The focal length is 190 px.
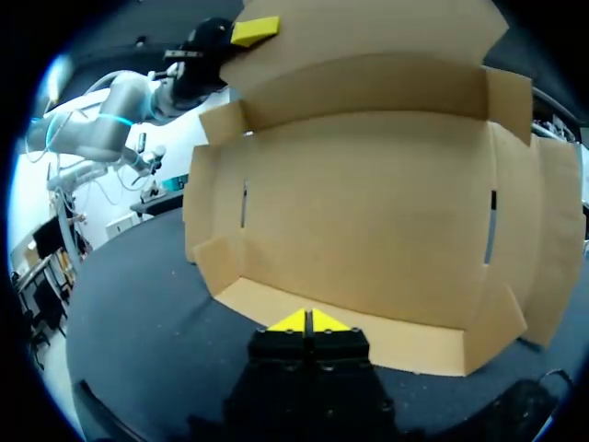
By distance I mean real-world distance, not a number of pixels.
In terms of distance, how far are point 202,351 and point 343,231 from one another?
12.4 centimetres

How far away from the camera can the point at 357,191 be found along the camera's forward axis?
12.4 centimetres

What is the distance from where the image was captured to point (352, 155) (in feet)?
0.408

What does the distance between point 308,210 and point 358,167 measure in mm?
48

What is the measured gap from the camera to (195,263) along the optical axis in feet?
0.663

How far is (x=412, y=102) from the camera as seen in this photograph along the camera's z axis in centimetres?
9.4

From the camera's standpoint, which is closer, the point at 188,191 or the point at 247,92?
the point at 247,92

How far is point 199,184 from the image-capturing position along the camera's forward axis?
192 millimetres

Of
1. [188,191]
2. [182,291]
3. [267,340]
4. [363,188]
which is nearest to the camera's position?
[267,340]

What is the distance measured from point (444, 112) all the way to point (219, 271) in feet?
0.712

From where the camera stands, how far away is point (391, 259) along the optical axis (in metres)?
0.113

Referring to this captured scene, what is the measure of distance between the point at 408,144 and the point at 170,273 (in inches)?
10.26

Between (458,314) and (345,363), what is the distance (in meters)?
0.086

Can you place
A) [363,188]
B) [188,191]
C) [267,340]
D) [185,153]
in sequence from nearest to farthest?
[267,340] → [363,188] → [188,191] → [185,153]

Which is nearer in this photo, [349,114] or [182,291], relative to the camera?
[349,114]

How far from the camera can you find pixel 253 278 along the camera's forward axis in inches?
6.66

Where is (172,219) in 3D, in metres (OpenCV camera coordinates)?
(-0.366, -0.046, 0.427)

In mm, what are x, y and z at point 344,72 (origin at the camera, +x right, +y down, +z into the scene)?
(25, -115, 96)

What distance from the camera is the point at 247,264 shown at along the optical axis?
17.3cm

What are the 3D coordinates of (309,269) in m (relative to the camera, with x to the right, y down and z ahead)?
(0.001, 0.024, 0.142)

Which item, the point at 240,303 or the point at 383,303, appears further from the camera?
the point at 240,303

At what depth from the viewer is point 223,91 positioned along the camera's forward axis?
2605mm

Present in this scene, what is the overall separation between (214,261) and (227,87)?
12.927 ft
